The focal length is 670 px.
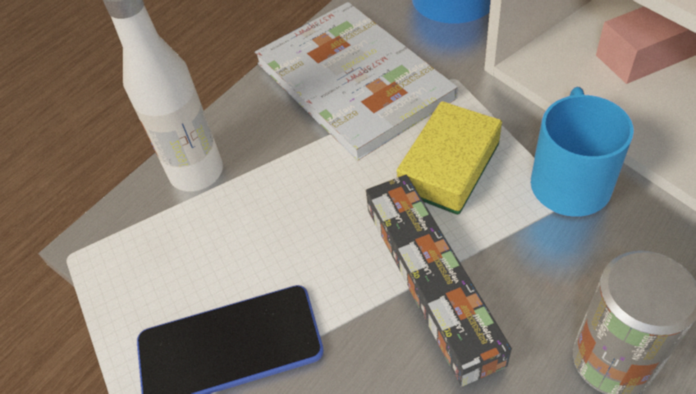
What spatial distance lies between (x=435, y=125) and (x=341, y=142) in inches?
4.17

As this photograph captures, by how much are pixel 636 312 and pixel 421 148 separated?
278 mm

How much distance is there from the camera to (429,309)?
0.565m

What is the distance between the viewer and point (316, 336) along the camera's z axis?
0.588m

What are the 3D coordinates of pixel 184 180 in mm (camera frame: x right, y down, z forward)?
(-170, -18, 699)

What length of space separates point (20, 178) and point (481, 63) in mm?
1329

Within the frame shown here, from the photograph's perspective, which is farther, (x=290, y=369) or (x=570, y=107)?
(x=570, y=107)

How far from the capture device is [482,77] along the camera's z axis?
77.7 cm

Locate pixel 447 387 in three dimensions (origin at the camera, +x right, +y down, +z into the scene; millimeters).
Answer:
(83, 159, 561)

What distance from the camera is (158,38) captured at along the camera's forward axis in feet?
1.942

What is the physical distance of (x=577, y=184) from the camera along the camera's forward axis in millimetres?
610

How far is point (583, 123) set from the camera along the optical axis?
0.652 m

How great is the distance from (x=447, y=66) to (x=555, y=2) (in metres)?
0.140

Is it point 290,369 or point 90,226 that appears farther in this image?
point 90,226

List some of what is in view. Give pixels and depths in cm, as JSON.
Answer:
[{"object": "book", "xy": [355, 79], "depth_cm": 76.4}, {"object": "box", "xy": [437, 281], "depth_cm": 57.6}, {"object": "sponge", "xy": [451, 155], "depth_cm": 66.1}, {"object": "can", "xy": [634, 322], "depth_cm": 45.2}]

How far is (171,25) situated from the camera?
78.87 inches

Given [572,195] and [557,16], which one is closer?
[572,195]

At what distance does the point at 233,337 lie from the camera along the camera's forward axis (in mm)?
594
